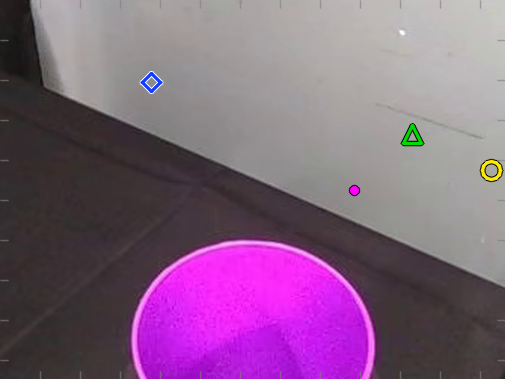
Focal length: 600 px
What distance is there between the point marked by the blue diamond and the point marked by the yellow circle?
0.50 m.
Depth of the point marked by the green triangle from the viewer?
0.68 m.
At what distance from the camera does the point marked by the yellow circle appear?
0.65 m.
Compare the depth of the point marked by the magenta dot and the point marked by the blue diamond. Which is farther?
The point marked by the blue diamond.
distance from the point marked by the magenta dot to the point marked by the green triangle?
0.12 m.
